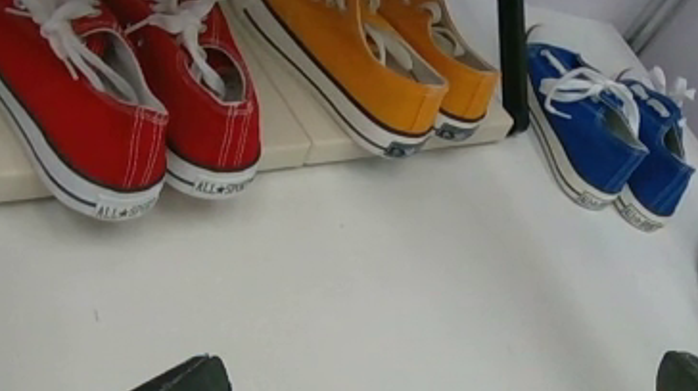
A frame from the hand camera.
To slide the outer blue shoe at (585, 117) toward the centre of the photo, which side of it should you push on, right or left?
Right.
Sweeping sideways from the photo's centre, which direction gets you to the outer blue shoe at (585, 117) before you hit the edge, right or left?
Right.
